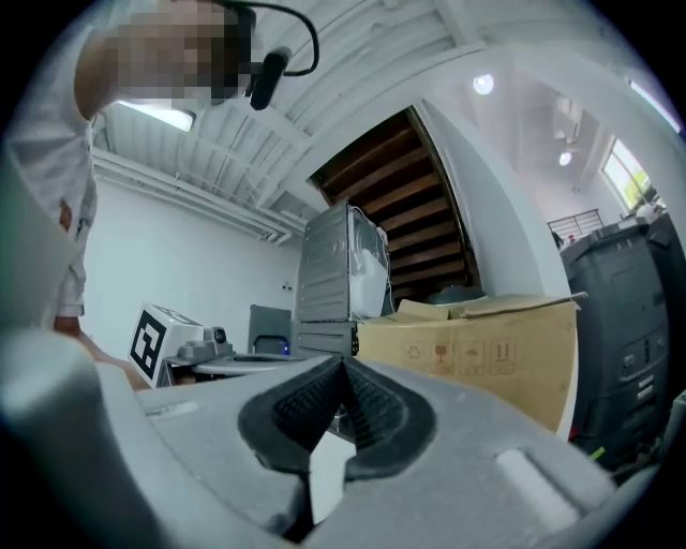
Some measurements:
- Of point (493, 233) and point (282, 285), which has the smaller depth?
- point (493, 233)
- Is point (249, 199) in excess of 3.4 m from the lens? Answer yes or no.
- no
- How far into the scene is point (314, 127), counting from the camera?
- 1.28 m
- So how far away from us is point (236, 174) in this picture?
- 1.71 m
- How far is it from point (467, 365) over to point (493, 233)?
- 0.95 m
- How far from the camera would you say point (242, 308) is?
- 1.97 m
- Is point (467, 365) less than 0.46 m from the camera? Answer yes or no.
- yes
